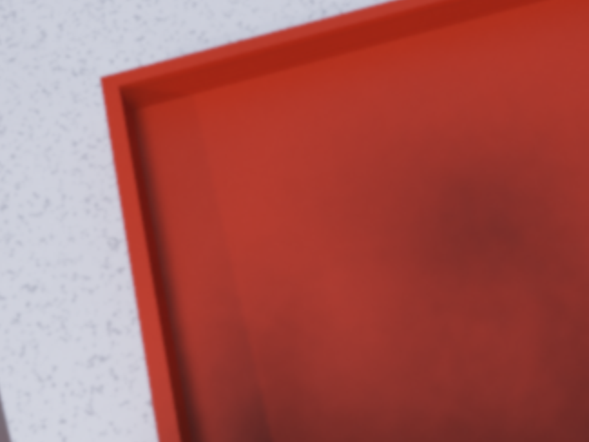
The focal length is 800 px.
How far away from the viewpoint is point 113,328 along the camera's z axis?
0.823 ft

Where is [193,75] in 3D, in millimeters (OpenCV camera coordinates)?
(-34, -50, 272)

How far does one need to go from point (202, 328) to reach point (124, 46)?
0.12 metres

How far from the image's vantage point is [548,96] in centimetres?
26.3

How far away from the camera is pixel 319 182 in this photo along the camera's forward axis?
26.0cm

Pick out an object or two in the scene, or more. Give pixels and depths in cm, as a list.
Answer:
- tray [452, 256]: 24.3 cm

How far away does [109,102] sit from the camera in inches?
10.47

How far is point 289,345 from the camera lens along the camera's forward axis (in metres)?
0.24

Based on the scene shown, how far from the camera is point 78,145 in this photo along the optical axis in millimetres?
282

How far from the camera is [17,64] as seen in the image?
0.30 m

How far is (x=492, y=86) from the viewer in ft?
0.88

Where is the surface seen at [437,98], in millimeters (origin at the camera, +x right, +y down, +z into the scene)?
(49, -42, 268)
